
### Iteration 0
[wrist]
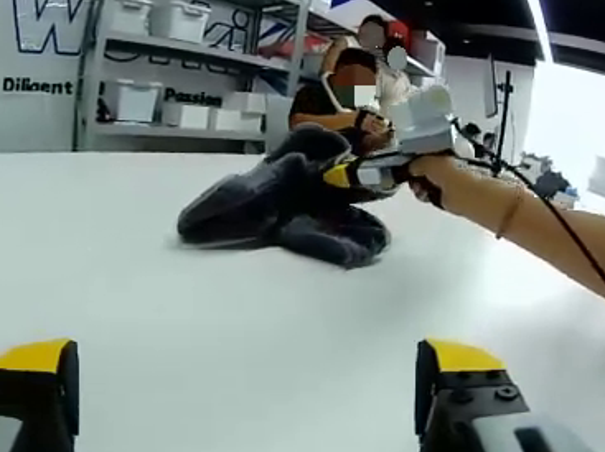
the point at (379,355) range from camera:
272 mm
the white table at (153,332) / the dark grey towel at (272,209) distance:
234 mm
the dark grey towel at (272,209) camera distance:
439 mm
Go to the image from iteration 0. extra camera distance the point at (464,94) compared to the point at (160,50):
3381 mm

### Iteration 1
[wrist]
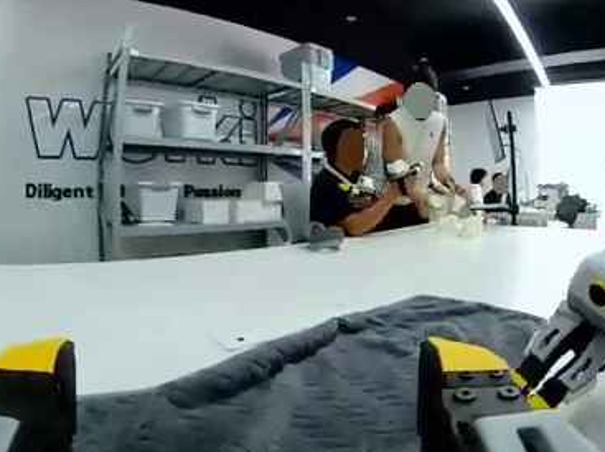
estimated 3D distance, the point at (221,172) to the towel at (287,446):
2840 mm
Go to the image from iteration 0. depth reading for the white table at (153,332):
244 mm

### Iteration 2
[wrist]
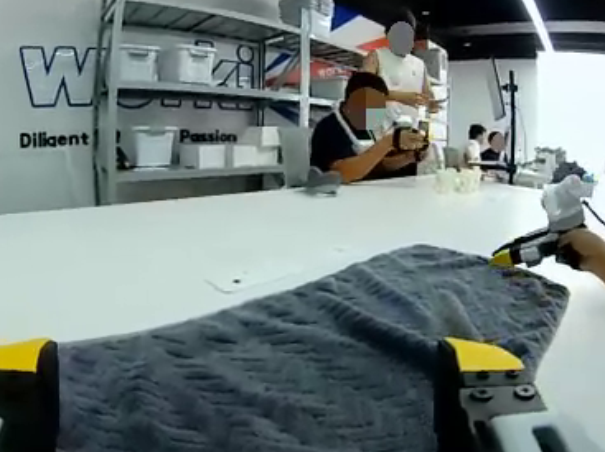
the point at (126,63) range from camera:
1702 mm
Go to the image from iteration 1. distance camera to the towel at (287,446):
243 mm
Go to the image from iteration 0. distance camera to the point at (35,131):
1022 mm
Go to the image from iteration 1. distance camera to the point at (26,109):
1728 mm
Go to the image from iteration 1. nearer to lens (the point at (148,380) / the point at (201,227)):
the point at (148,380)
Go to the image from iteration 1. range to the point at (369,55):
4059 mm
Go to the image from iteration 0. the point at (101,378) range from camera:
183 mm
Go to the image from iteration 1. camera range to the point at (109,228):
2148 mm
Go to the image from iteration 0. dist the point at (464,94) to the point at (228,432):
6933 mm
